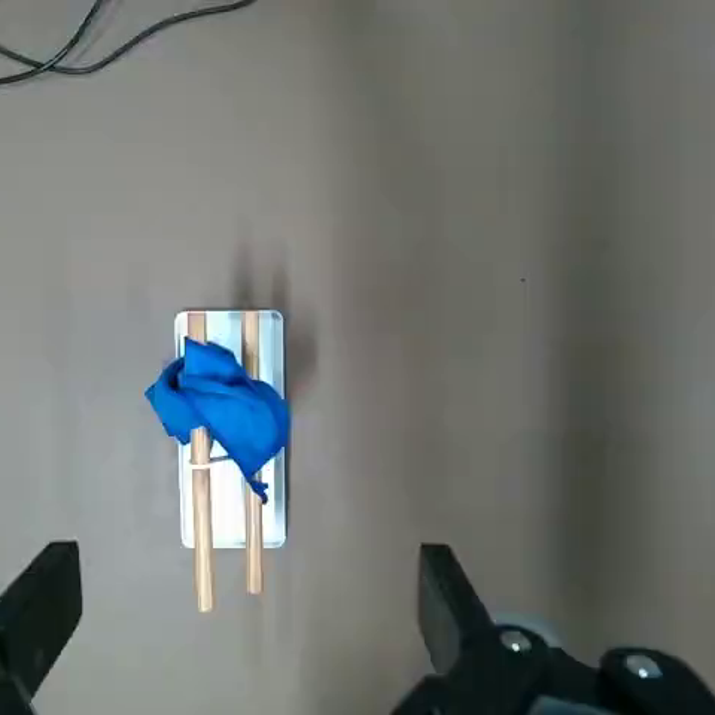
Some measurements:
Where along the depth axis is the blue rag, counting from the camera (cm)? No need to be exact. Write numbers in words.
forty-three centimetres
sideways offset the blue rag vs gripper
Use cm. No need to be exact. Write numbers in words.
left six centimetres
